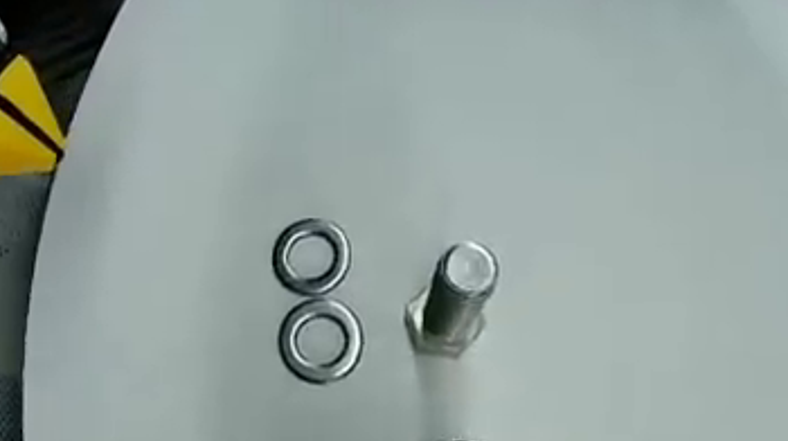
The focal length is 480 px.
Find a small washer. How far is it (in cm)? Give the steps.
Pixel: (318, 309)
Opposite edges: (292, 370), (351, 311)
Span in the image = √((351 − 292)² + (370 − 311)²) = 83 px
Real span ≈ 3.6 cm
Distance from the camera = focal length × real span / span in the image = 480 × 3.6 / 83 = 20.8 cm
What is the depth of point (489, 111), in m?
0.252
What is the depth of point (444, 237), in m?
0.219
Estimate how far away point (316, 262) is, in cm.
20.6
